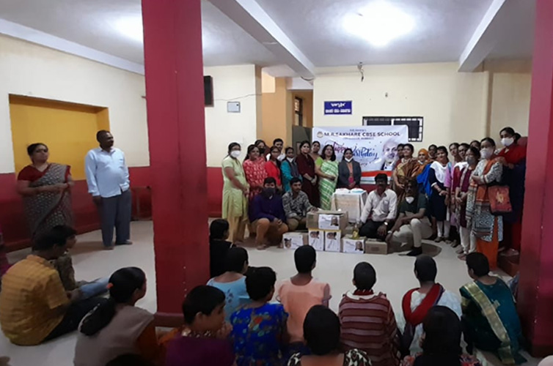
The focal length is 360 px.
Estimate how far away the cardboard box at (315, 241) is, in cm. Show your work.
Opposite edges: (316, 229), (316, 250)
Physical size: about 26.6 cm
Size in the image = 250 - 229 = 21 px
Depth = focal length * physical size / size in the image = 360 * 26.6 / 21 = 456.0 cm
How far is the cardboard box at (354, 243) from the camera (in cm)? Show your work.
Opposite edges: (342, 245), (364, 245)
Physical size: about 27.4 cm
Size in the image = 364 - 342 = 22 px
Depth = focal length * physical size / size in the image = 360 * 27.4 / 22 = 448.4 cm
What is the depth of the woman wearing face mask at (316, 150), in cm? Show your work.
Opposite edges: (316, 140), (314, 161)
Physical size: about 36.1 cm
Size in the image = sqrt((316 - 314)^2 + (161 - 140)^2) = 21 px
Depth = focal length * physical size / size in the image = 360 * 36.1 / 21 = 618.9 cm
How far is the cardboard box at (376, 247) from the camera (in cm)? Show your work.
Opposite edges: (364, 246), (387, 247)
Physical size: about 28.7 cm
Size in the image = sqrt((387 - 364)^2 + (247 - 246)^2) = 23 px
Depth = focal length * physical size / size in the image = 360 * 28.7 / 23 = 449.2 cm
